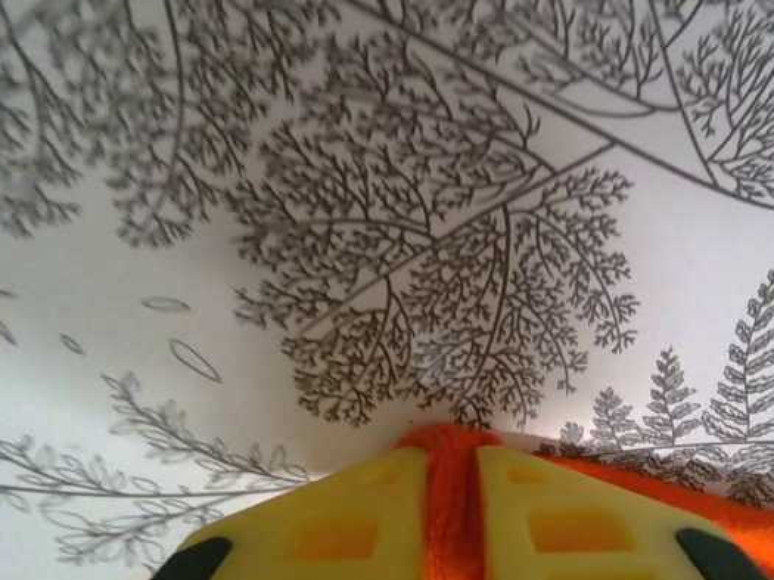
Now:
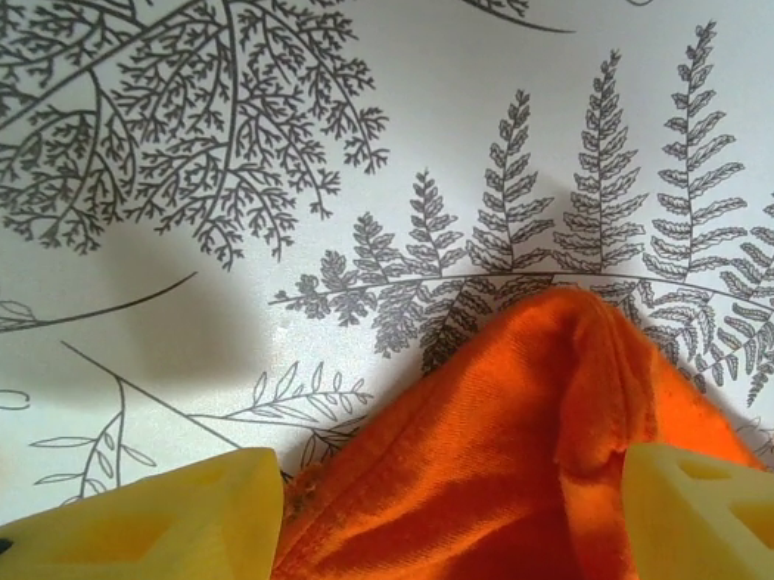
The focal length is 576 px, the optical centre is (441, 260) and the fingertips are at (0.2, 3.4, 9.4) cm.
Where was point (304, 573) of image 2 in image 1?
out of view
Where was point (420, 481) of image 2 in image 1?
out of view
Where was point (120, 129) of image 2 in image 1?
[402, 323]
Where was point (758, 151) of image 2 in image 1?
out of view
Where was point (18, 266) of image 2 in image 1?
[303, 436]
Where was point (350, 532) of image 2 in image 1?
out of view
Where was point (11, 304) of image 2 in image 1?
[292, 467]
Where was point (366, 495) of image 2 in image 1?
out of view
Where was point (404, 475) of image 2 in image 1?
out of view
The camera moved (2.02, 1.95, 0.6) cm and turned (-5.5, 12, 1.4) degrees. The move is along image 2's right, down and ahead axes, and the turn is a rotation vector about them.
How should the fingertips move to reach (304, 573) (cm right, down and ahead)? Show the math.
Match in image 1: out of view, so can't triangulate
Depth by eye ≈ 10.9 cm
Right of the camera = (x − centre x) × depth / focal length = (304 − 441) × 10.9 / 576 = -2.6 cm
Down from the camera = (y − centre y) × depth / focal length = (573 − 260) × 10.9 / 576 = 5.9 cm
From the fingertips = (right, down, depth) − fingertips = (-2.6, 5.9, 10.9) − (0.2, 3.4, 9.4) = (-2.8, 2.5, 1.5) cm
Between the fingers? no
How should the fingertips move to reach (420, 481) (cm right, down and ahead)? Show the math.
Match in image 1: out of view, so can't triangulate
Depth by eye ≈ 11.2 cm
Right of the camera = (x − centre x) × depth / focal length = (420 − 441) × 11.2 / 576 = -0.4 cm
Down from the camera = (y − centre y) × depth / focal length = (481 − 260) × 11.2 / 576 = 4.3 cm
From the fingertips = (right, down, depth) − fingertips = (-0.4, 4.3, 11.2) − (0.2, 3.4, 9.4) = (-0.6, 0.9, 1.8) cm
Between the fingers? maybe
